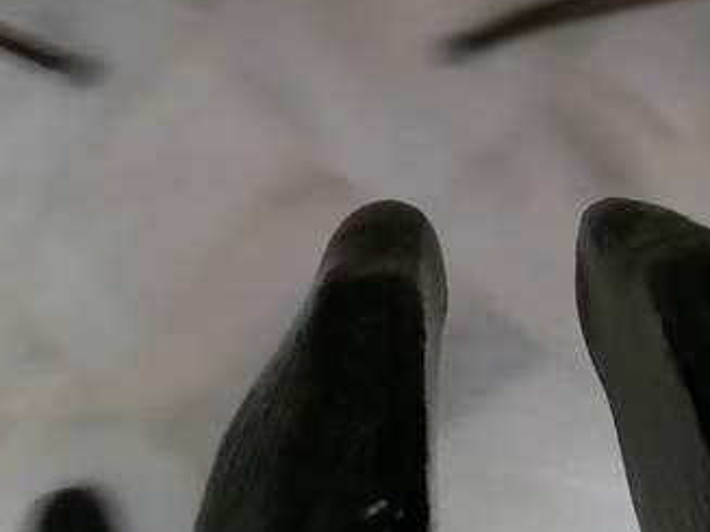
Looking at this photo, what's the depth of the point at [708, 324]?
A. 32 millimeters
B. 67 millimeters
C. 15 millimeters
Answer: B
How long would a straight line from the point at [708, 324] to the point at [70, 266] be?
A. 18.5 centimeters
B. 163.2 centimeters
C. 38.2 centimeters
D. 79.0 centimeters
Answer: D
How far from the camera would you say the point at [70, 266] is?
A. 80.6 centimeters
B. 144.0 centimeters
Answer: A
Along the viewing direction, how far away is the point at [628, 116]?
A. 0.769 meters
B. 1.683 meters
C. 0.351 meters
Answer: A
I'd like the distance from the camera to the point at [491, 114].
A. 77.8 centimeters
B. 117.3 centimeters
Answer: A
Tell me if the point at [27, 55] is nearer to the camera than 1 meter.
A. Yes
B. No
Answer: A
